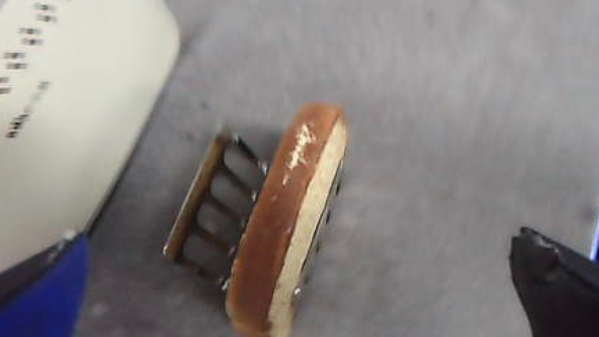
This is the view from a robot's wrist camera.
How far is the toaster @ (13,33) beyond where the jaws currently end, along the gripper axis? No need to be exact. About 17 cm.
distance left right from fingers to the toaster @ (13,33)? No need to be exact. Left 13 cm.
